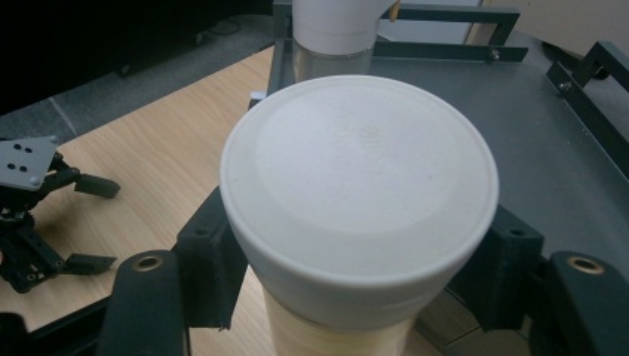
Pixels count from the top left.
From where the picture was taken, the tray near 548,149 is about 26.8 centimetres away.
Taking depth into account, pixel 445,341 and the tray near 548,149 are 17.9 centimetres apart.
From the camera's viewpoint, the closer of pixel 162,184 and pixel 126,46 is pixel 162,184.
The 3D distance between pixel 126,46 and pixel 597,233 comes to 165.1 centimetres.
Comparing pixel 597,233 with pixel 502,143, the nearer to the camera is pixel 597,233.
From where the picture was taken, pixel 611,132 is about 26.3 centimetres away.
